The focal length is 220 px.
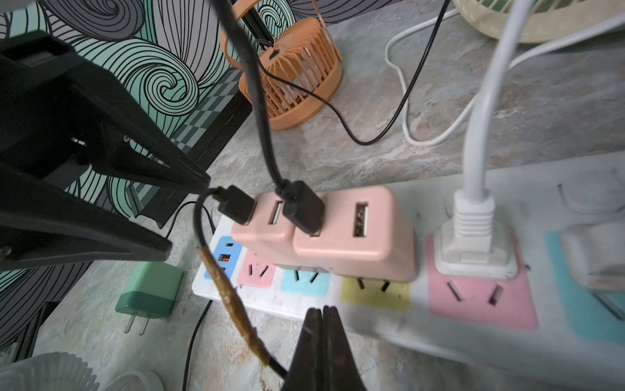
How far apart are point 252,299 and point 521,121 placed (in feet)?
0.70

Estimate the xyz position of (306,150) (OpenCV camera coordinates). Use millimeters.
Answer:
(-14, -48, 266)

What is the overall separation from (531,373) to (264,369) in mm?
148

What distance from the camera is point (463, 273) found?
0.09 m

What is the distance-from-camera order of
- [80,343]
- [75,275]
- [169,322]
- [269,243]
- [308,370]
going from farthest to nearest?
[75,275] → [80,343] → [169,322] → [269,243] → [308,370]

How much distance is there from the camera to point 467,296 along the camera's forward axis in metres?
0.09

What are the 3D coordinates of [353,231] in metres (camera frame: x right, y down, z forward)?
(0.013, 0.013, 0.083)

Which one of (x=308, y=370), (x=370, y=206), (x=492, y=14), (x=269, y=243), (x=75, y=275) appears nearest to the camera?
(x=308, y=370)

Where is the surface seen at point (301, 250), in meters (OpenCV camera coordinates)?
(-0.006, 0.023, 0.092)

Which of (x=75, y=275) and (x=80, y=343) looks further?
(x=75, y=275)

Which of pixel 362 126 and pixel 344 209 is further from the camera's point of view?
pixel 362 126

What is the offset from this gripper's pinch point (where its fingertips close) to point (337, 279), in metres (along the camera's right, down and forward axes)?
(0.010, -0.007, 0.025)

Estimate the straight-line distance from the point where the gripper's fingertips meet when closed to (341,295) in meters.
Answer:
0.02

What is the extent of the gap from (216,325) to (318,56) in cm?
29.2

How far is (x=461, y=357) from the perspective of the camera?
0.08 metres

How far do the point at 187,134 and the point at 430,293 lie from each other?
1.493 feet

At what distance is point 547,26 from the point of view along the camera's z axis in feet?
0.42

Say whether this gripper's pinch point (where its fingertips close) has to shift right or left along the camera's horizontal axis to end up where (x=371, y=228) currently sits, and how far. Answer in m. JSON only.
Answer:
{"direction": "right", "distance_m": 0.019}

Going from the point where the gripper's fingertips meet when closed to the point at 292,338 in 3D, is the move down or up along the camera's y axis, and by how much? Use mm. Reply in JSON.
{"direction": "down", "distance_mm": 46}

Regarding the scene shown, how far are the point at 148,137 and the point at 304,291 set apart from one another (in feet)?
0.41

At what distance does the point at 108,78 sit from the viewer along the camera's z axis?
128 mm

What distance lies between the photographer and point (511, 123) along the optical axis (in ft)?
0.49

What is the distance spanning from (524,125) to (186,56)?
632 millimetres

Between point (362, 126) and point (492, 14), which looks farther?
point (362, 126)

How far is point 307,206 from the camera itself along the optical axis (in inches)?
3.31

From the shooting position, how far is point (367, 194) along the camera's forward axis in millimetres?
87

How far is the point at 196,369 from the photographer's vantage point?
182 millimetres
